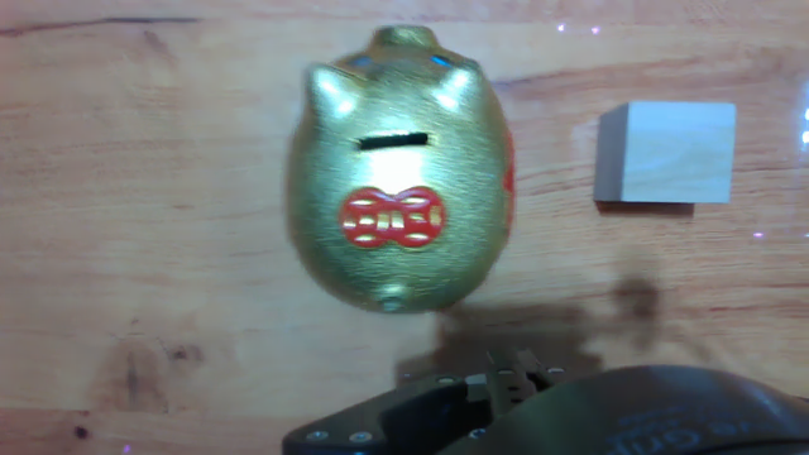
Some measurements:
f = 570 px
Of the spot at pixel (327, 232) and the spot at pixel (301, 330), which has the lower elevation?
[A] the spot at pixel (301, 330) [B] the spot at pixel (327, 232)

[A] the spot at pixel (301, 330)

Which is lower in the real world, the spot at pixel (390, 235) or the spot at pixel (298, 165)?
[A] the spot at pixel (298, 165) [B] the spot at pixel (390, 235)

[A] the spot at pixel (298, 165)

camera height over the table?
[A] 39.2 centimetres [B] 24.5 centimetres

[A] 39.2 centimetres

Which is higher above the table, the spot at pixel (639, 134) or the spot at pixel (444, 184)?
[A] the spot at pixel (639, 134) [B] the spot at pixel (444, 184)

[B] the spot at pixel (444, 184)

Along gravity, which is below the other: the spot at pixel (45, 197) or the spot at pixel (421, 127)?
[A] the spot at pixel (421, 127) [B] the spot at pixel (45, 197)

[B] the spot at pixel (45, 197)

